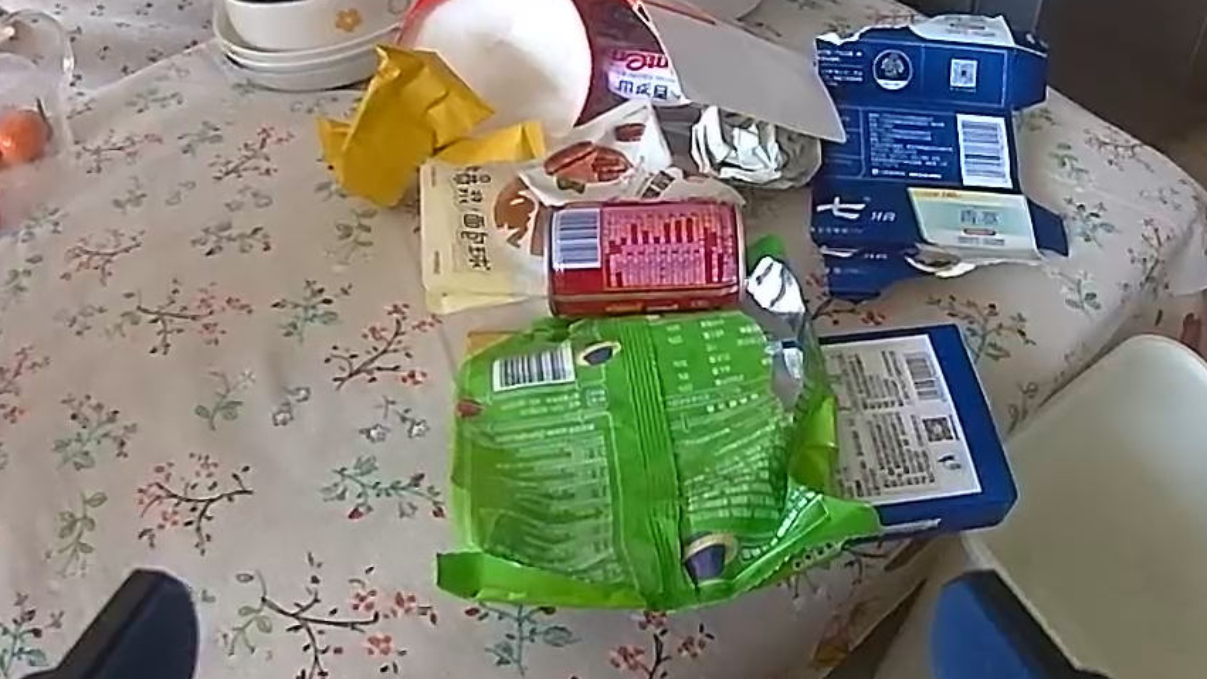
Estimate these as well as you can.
1. Is there more horizontal room between the torn blue carton @ (939,152) and the right edge of the photo than between it and the left edge?
no
2. Facing the lens head-on, would the flat blue box @ (911,428) be off to your left or right?
left
3. If this photo were flipped horizontally, which side would the flat blue box @ (911,428) be on, left or right?
left
4. If this image were projected onto a see-through screen, is the torn blue carton @ (939,152) on the left or right for viewers behind the screen?
left
